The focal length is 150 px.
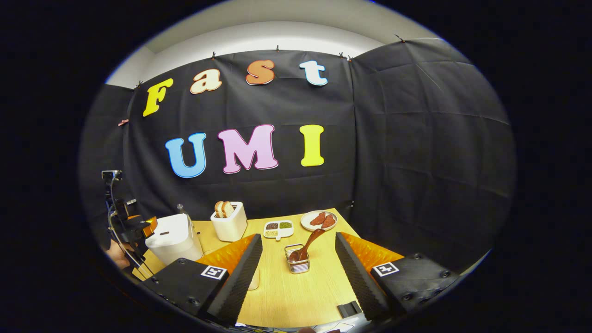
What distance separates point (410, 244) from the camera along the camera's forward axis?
22.79 inches

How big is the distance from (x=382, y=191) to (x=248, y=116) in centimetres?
101.8

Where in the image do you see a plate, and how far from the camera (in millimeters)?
[306, 221], 754 millimeters

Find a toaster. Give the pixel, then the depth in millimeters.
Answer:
(230, 223), 586 millimeters

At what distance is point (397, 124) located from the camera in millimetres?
698

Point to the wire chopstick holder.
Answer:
(298, 264)

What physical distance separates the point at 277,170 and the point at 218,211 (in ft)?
1.536

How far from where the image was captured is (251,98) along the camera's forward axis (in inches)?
32.74

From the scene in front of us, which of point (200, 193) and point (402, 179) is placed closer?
point (402, 179)

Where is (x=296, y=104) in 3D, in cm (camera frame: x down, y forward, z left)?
(-49.2, 89.8, 0.4)

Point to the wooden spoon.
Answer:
(307, 243)

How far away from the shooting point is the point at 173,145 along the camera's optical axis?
74.7 centimetres

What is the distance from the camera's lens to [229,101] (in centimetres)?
80.3

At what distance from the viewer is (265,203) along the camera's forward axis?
3.113 feet

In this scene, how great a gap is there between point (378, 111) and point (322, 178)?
65.8cm

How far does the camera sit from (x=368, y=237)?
90.6 cm

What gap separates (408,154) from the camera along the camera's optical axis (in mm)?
656

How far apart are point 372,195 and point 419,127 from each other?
59.6 centimetres

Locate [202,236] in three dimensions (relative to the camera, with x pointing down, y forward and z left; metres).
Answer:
(0.428, 0.636, 0.534)

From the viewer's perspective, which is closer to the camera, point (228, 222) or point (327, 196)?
point (228, 222)

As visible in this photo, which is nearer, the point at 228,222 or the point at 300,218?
the point at 228,222
